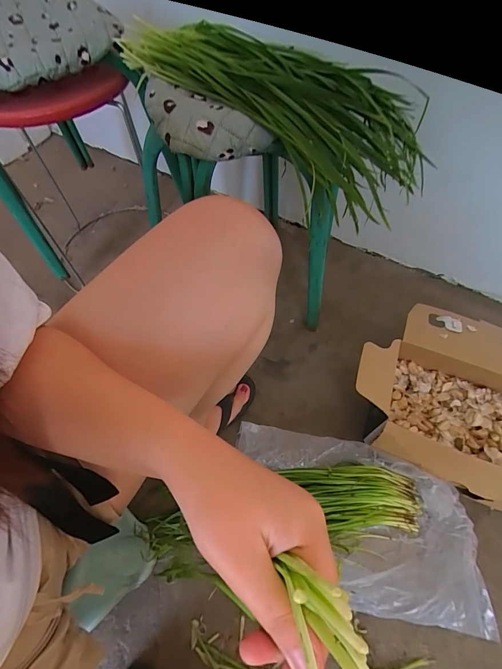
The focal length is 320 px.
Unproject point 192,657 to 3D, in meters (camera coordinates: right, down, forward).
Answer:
(-0.085, 0.469, 0.467)

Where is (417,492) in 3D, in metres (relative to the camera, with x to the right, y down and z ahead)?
(0.290, 0.275, 0.562)

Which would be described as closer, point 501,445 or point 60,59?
point 60,59

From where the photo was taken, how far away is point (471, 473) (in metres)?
0.490

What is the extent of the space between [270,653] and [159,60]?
2.100ft

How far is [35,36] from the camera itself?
0.474 meters

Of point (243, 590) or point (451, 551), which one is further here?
point (451, 551)

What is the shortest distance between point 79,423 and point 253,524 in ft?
0.481

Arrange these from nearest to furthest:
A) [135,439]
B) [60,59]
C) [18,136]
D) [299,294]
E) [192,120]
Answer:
1. [135,439]
2. [192,120]
3. [60,59]
4. [299,294]
5. [18,136]

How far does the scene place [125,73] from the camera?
51.5 centimetres

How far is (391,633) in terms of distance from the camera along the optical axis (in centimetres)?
48.2

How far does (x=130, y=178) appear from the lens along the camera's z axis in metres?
1.033

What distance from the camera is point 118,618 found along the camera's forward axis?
1.612 ft

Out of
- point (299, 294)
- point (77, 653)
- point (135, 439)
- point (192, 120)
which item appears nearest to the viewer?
point (135, 439)

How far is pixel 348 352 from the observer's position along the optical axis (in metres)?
0.724

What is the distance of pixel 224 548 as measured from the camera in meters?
0.169

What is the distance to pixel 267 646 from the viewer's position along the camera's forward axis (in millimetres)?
163

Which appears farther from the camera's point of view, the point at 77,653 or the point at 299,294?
the point at 299,294

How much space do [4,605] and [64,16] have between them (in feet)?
2.470

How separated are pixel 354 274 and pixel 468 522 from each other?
0.570 metres

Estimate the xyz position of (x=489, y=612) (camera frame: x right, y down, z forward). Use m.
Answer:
(0.354, 0.412, 0.477)

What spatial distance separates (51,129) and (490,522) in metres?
1.647

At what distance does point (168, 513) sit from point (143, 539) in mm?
53
